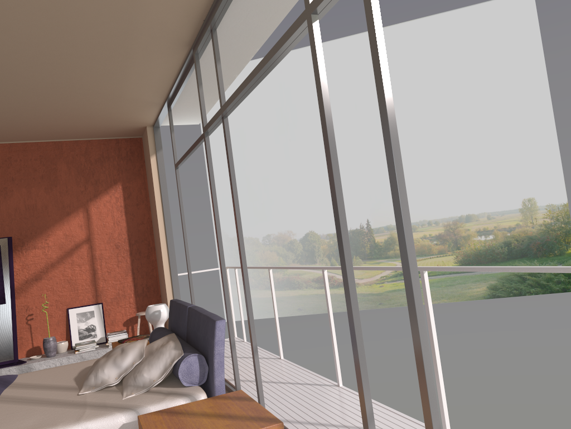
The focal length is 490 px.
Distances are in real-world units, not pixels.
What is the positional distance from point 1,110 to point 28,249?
206 centimetres

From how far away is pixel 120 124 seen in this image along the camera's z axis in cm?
659

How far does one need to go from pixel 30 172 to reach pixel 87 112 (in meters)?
1.58

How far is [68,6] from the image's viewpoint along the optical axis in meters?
3.45

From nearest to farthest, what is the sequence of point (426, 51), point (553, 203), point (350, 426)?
point (350, 426), point (553, 203), point (426, 51)

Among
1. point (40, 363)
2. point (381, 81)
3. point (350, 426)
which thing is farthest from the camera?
point (40, 363)

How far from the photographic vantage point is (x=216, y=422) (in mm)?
2283

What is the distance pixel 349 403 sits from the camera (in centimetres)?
372

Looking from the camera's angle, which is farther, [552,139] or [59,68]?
[552,139]

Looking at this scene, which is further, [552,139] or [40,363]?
[552,139]

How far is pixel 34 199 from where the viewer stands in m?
6.75

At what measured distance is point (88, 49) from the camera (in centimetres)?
416

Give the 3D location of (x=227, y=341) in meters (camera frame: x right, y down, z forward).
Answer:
(-0.80, 1.75, 6.82)

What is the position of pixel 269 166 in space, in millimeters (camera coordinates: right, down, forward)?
(-806, -2363, 24231)

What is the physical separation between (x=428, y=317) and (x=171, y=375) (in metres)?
1.70

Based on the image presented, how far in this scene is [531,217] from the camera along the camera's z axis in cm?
2077

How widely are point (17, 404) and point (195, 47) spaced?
3043mm

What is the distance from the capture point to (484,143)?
70.0 ft

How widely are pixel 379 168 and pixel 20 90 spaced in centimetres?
1907

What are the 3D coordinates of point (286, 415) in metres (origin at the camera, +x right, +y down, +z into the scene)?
(0.01, 1.48, 3.64)

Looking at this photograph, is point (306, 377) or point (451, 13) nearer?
point (306, 377)

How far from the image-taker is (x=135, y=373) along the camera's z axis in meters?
3.08

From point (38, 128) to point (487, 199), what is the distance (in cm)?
1914
